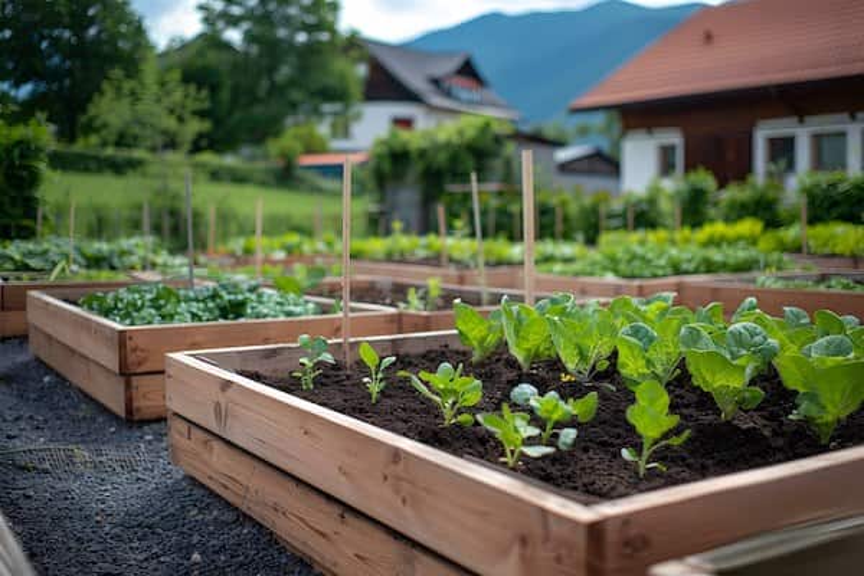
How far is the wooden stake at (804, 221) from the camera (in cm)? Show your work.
Endpoints: (803, 193), (804, 255)
Actual size ≈ 36.4 cm
Apparent size = √((804 - 803)² + (255 - 193)²) = 62 px
Focal length ≈ 860 px
Depth = focal length · actual size / apparent size = 860 · 36.4 / 62 = 504.9 cm
